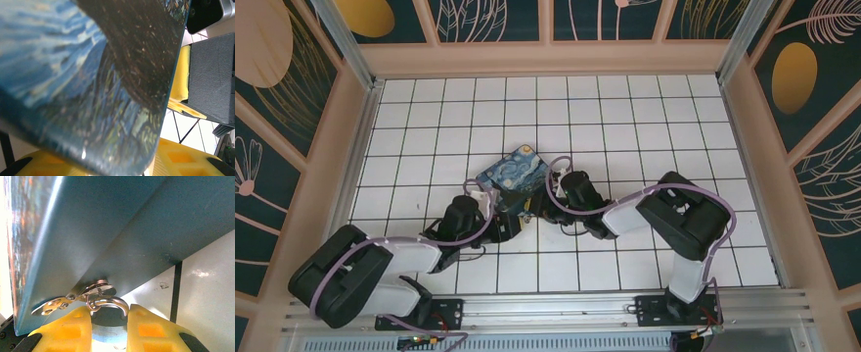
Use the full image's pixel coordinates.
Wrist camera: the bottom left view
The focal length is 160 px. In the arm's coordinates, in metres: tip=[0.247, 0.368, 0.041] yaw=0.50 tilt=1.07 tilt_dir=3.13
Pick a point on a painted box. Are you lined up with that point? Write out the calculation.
Painted box: pixel (138, 219)
Spot straight below the gripper: (145, 306)
Error right in the picture: about 0.044 m (measured in the arm's xy plane; from this camera angle, the point appears left of the landing spot)
Error up in the picture: about 0.047 m
Picture right, in the arm's axes = (cos(yaw), sin(yaw)) = (cos(0.50), sin(0.50)) = (0.878, 0.479)
Picture up, in the arm's axes = (-sin(yaw), cos(yaw)) = (-0.479, 0.878)
Move = error right * picture right + error up * picture up = 0.044 * (0.878, 0.479) + 0.047 * (-0.479, 0.878) = (0.016, 0.062) m
Target = tip + move = (0.247, 0.368) + (0.016, 0.062) = (0.263, 0.430) m
Distance to move = sqrt(0.016^2 + 0.062^2) = 0.064 m
Lined up (within 0.02 m)? 0.064 >= 0.02, so no
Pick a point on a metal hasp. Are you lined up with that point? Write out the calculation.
Metal hasp: pixel (56, 306)
Spot straight below the gripper: (145, 306)
Error right in the picture: about -0.008 m
Error up in the picture: about 0.009 m
Picture right, in the arm's axes = (cos(yaw), sin(yaw)) = (cos(0.50), sin(0.50)) = (0.878, 0.479)
Picture up, in the arm's axes = (-sin(yaw), cos(yaw)) = (-0.479, 0.878)
Move = error right * picture right + error up * picture up = -0.008 * (0.878, 0.479) + 0.009 * (-0.479, 0.878) = (-0.011, 0.004) m
Target = tip + move = (0.247, 0.368) + (-0.011, 0.004) = (0.236, 0.372) m
Distance to move = sqrt((-0.011)^2 + 0.004^2) = 0.012 m
Lined up (within 0.02 m)? 0.012 < 0.02, so yes
